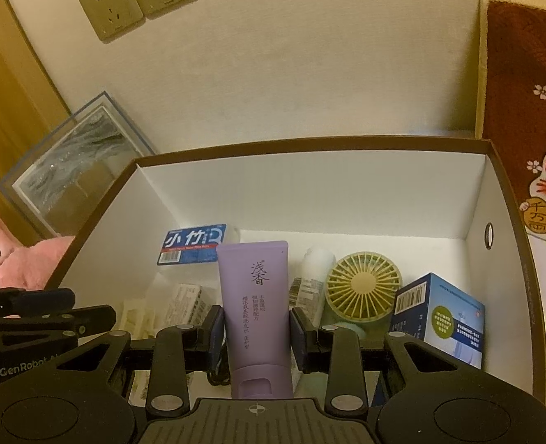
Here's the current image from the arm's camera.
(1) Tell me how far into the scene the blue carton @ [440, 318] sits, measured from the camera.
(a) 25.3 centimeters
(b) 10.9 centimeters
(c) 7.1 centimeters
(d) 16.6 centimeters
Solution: (d) 16.6 centimeters
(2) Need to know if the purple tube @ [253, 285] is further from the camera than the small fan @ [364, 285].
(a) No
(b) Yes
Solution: (a) No
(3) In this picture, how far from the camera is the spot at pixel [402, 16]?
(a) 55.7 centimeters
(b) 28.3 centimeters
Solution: (b) 28.3 centimeters
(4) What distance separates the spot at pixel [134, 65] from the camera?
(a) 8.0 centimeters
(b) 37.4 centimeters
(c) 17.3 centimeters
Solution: (b) 37.4 centimeters
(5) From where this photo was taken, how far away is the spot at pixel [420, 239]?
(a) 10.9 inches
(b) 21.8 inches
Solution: (a) 10.9 inches
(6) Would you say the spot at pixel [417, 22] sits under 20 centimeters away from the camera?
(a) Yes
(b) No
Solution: (b) No
